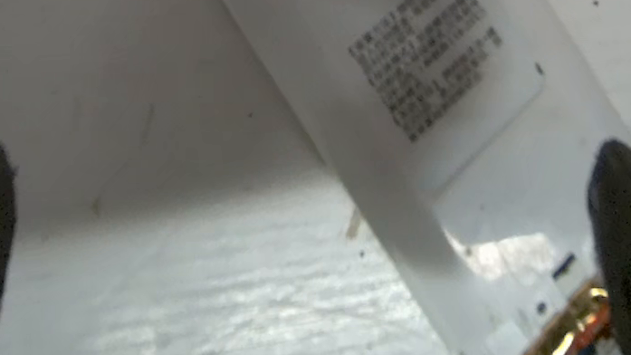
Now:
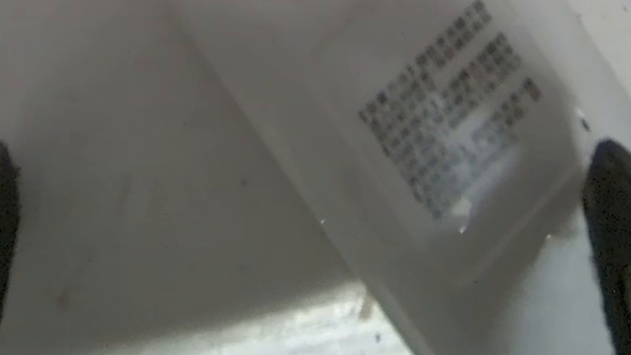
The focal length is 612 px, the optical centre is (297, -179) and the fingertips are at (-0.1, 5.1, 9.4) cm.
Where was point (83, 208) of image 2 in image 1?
[113, 133]
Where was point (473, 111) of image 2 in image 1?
[444, 52]
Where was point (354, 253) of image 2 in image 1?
[344, 173]
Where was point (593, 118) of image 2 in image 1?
[547, 65]
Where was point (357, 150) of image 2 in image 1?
[346, 82]
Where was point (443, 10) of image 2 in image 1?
out of view
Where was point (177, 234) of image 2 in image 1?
[194, 155]
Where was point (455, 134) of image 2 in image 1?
[429, 71]
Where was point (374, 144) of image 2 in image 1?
[361, 75]
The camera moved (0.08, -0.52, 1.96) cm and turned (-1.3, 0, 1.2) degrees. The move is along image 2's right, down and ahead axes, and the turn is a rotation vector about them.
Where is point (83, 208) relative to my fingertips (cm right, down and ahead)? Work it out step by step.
Match in image 1: (113, 133)
Lens distortion: small
Without the rotation = (113, 133) rotated by (1.3, 0, -1.2) degrees = (121, 119)
Shift in y = 119 - 208 = -89 px
Pixels from centre = 119 - (-179) = 298 px
Depth = (focal length × move down - pixels from centre × move ahead) / shift = (612 × (-0.52) - 298 × 1.96) / (-89) = (-318.24 - 584.08) / (-89) = -902.32 / (-89) = 10.1 cm
Right of the camera ≈ -3.5 cm
Down from the camera ≈ 6.0 cm
From the fingertips = (right, down, depth) - fingertips = (-3.5, 6.0, 10.1) - (-0.1, 5.1, 9.4) = (-3.4, 0.9, 0.7) cm
Between the fingers? maybe
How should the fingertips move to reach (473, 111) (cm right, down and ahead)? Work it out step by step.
Match in image 1: (444, 52)
Lens distortion: small
Without the rotation = (444, 52) rotated by (1.3, 0, -1.2) degrees = (447, 33)
Shift in y = 33 - 111 = -78 px
Pixels from centre = 33 - (-179) = 212 px
Depth = (focal length × move down - pixels from centre × move ahead) / shift = (612 × (-0.52) - 212 × 1.96) / (-78) = (-318.24 - 415.52) / (-78) = -733.76 / (-78) = 9.4 cm
Right of the camera ≈ 2.7 cm
Down from the camera ≈ 4.2 cm
From the fingertips = (right, down, depth) - fingertips = (2.7, 4.2, 9.4) - (-0.1, 5.1, 9.4) = (2.8, -0.9, 0.0) cm
Between the fingers? maybe
